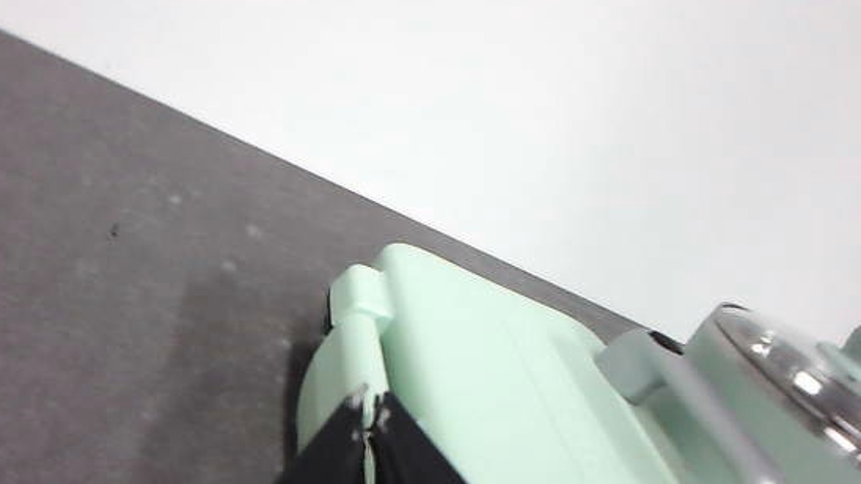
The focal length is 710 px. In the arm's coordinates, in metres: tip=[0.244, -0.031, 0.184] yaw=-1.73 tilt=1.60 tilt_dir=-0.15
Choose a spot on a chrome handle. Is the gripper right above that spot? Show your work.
Chrome handle: pixel (638, 362)
Where the gripper would land: below the image
Error right in the image ≈ 0.182 m
Error up in the image ≈ 0.239 m
Image right, in the arm's axes = (cos(yaw), sin(yaw)) = (cos(-1.73), sin(-1.73)) = (-0.159, -0.987)
Image up, in the arm's axes = (-sin(yaw), cos(yaw)) = (0.987, -0.159)
Move = error right · image right + error up · image up = 0.182 · (-0.159, -0.987) + 0.239 · (0.987, -0.159) = (0.207, -0.218) m
Target = tip + move = (0.244, -0.031) + (0.207, -0.218) = (0.451, -0.249) m
Distance to move = √(0.207² + (-0.218)²) = 0.301 m
Lined up (within 0.02 m)? 0.301 ≥ 0.02, so no
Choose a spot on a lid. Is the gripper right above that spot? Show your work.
Lid: pixel (817, 374)
Where the gripper would land: below the image
Error right in the image ≈ 0.277 m
Error up in the image ≈ 0.244 m
Image right, in the arm's axes = (cos(yaw), sin(yaw)) = (cos(-1.73), sin(-1.73)) = (-0.159, -0.987)
Image up, in the arm's axes = (-sin(yaw), cos(yaw)) = (0.987, -0.159)
Move = error right · image right + error up · image up = 0.277 · (-0.159, -0.987) + 0.244 · (0.987, -0.159) = (0.197, -0.312) m
Target = tip + move = (0.244, -0.031) + (0.197, -0.312) = (0.441, -0.343) m
Distance to move = √(0.197² + (-0.312)²) = 0.369 m
Lined up (within 0.02 m)? 0.369 ≥ 0.02, so no
